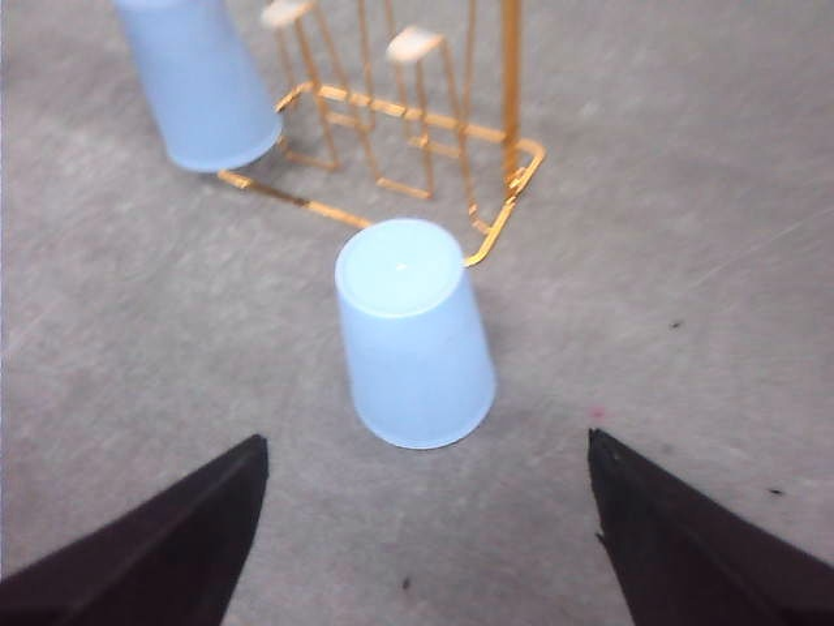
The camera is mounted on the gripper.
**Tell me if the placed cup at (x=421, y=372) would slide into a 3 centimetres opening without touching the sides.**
No

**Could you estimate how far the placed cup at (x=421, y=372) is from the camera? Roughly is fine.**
The placed cup at (x=421, y=372) has a depth from the camera of 27 centimetres.

